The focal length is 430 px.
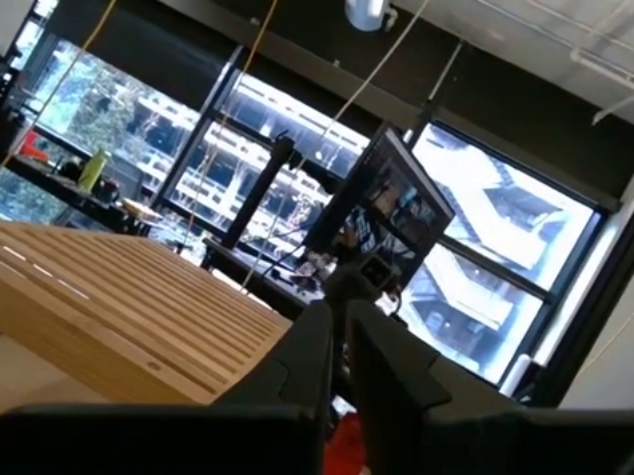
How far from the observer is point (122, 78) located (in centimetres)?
370.0

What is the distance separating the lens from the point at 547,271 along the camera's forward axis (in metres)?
3.72

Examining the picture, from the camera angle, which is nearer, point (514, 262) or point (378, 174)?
point (378, 174)

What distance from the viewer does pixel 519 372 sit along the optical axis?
2635 millimetres

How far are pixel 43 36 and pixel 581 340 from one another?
14.797 feet

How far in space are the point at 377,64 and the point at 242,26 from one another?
1197 millimetres

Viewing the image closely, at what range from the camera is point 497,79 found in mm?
3660

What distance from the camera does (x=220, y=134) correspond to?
3.67 meters

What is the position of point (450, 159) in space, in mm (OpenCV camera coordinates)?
(1129, -663, 3731)

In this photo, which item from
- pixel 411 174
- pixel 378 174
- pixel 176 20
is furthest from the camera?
pixel 176 20

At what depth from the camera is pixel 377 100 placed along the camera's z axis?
3.65m

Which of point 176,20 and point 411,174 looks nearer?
point 411,174

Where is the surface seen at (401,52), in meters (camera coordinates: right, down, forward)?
(0.698, -1.546, 3.652)

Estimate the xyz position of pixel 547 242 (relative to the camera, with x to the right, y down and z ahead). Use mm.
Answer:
(1945, 40, 3727)

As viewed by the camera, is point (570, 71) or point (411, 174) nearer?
point (411, 174)

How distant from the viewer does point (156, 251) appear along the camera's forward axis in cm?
58.6

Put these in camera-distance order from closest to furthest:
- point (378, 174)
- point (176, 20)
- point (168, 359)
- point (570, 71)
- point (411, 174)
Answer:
point (168, 359) < point (378, 174) < point (411, 174) < point (570, 71) < point (176, 20)

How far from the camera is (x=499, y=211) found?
3.73 metres

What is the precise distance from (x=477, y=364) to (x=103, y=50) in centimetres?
423.7

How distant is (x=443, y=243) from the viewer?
3.73 metres

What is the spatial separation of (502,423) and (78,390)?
554 millimetres

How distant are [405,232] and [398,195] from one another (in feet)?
0.51

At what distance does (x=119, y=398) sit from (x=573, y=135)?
418.1cm
